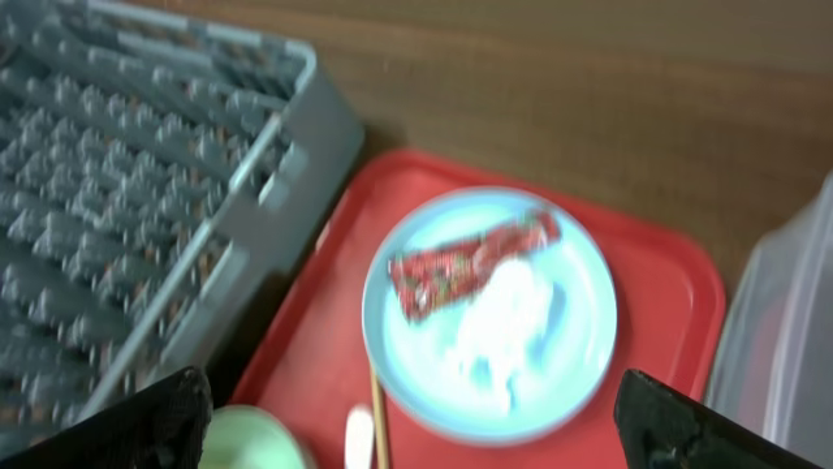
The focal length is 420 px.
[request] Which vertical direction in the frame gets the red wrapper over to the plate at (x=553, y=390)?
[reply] Down.
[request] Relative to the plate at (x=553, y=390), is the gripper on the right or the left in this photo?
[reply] Left.
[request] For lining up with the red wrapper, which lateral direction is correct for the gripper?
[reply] Right.
